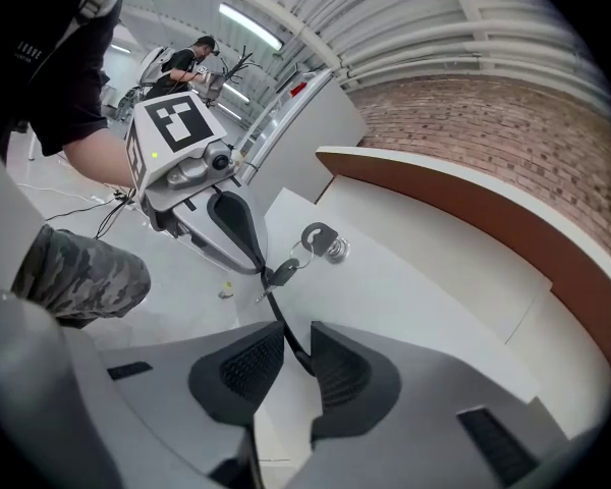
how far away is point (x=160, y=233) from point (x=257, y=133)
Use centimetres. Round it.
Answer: Estimated: 255 cm.
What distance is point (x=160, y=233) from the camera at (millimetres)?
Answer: Point (x=160, y=233) sits about 801 mm away.
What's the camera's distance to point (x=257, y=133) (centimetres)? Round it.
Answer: 242 cm from the camera.
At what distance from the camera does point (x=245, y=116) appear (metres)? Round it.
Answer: Its depth is about 5.15 m.
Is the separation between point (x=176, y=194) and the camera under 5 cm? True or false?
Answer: False
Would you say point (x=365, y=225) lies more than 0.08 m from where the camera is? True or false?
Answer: True
